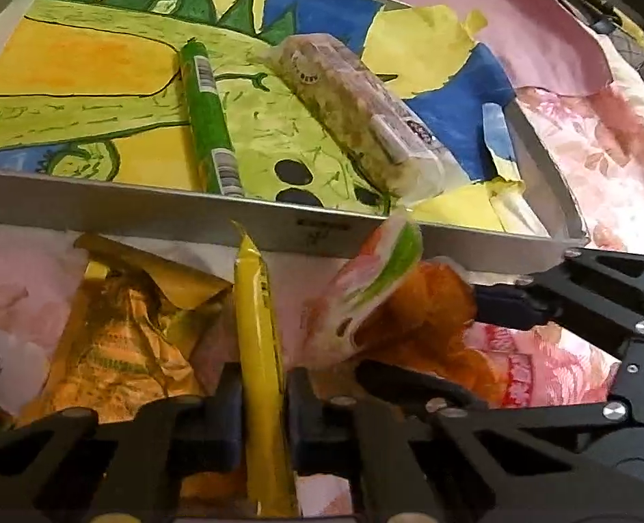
The distance from the camera to pixel column 385, row 480 comes out to 7.3 cm.
From the lens, pixel column 477, row 436 is about 8.8 cm away.
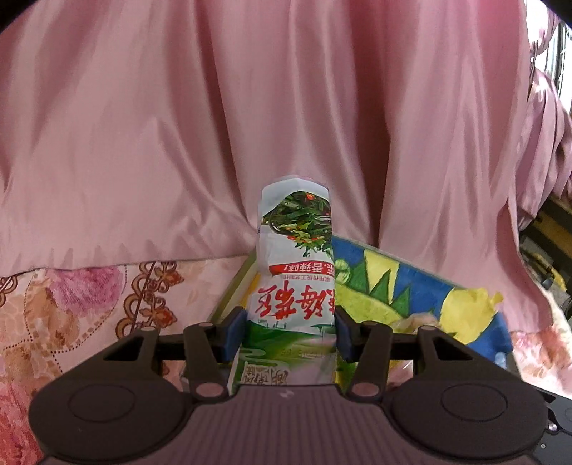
The distance from the camera to pixel column 175, row 125 comes out to 32.5 cm.
From the lens, pixel column 428, row 174 is about 35.4 cm away.
